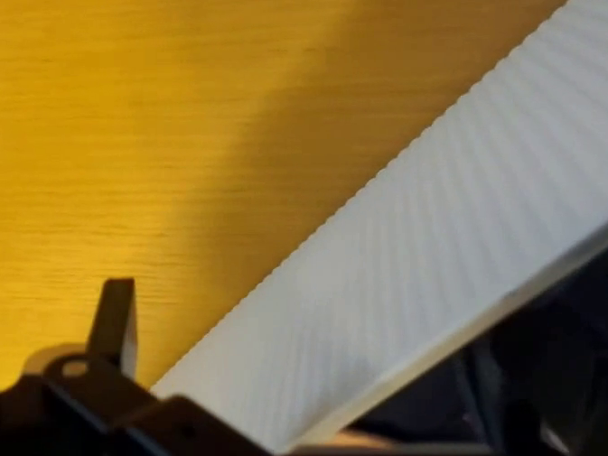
Q1. Estimate the distance that separates the surface at (176, 340) and the surface at (170, 333). Roughly is fine.
A1. Measured point to point, the surface at (176, 340) and the surface at (170, 333) are 6 millimeters apart.

Q2. how far away is the surface at (463, 116) from the camera in this shot
Roughly is fine.
A2. From where the picture was taken, the surface at (463, 116) is about 260 millimeters away.

Q3. Tell me the distance between the surface at (463, 116) and the surface at (52, 125). Roughly is fine.
A3. Measured point to point, the surface at (463, 116) and the surface at (52, 125) are 188 millimeters apart.

Q4. Which is closer to the camera if you compare the surface at (52, 125) and the surface at (176, 340)?
A4. Between the surface at (52, 125) and the surface at (176, 340), the one more in the foreground is the surface at (52, 125).

Q5. Please report the distance between the lens and the surface at (259, 380). Roughly is fine.
A5. Seen from the camera, the surface at (259, 380) lies at a depth of 217 millimeters.

Q6. Compare the depth of the surface at (170, 333) and the surface at (352, 145). Which is farther?
A6. When the surface at (170, 333) and the surface at (352, 145) are compared by camera distance, the farther is the surface at (170, 333).

Q7. Please verify whether the lens is less than 200 millimeters from the surface at (605, 408). (Y/N)
A7. Y

